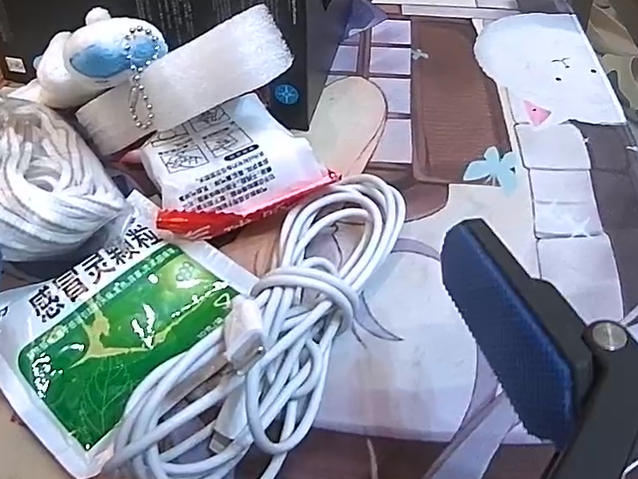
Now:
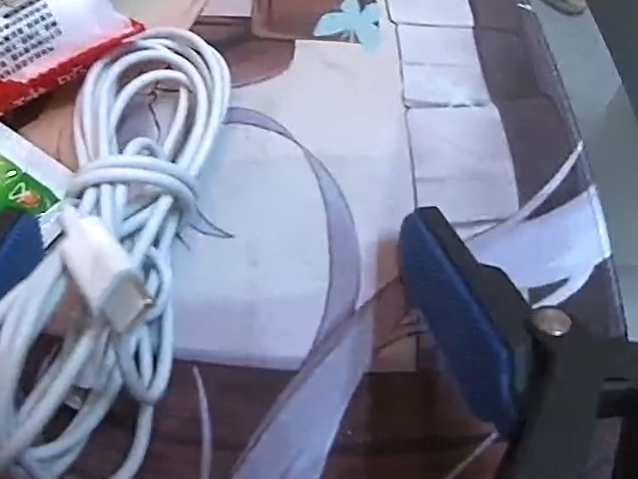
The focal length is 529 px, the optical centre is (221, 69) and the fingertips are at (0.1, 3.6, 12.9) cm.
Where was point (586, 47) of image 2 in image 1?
out of view
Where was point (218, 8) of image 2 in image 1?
[384, 155]
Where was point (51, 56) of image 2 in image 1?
[265, 195]
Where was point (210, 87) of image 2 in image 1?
[385, 221]
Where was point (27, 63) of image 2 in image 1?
[243, 199]
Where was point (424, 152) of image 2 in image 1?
[550, 274]
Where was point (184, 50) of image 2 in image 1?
[372, 192]
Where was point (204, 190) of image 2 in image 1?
[376, 302]
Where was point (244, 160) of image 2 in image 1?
[411, 281]
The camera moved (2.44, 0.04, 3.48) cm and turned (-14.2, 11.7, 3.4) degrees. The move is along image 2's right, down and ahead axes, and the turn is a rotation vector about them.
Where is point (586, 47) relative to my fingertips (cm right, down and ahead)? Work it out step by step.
Same point in image 1: out of view, so can't triangulate
Depth by eye: about 17.0 cm
Right of the camera: about 14.2 cm
Down from the camera: about -0.8 cm
From the fingertips = (right, down, depth) - fingertips = (14.2, -0.8, 17.0) - (0.1, 3.6, 12.9) = (14.1, -4.4, 4.1) cm
If I closed now, would that point be between the fingertips? no
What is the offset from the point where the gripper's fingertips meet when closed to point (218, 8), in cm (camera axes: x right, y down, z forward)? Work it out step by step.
Same point in image 1: (384, 155)
Lens distortion: too large to triangulate
Depth by eye: about 18.2 cm
Right of the camera = (x - centre x) * depth / focal length = (218 - 221) * 18.2 / 529 = -0.1 cm
Down from the camera = (y - centre y) * depth / focal length = (8 - 69) * 18.2 / 529 = -2.1 cm
From the fingertips = (right, down, depth) - fingertips = (-0.1, -2.1, 18.2) - (0.1, 3.6, 12.9) = (-0.2, -5.7, 5.3) cm
If I closed now, would that point be between the fingertips? no
